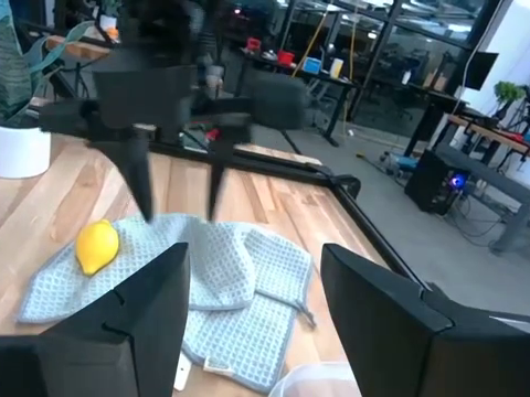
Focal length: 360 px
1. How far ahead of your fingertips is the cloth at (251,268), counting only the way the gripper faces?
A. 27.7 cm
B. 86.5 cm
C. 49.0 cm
A.
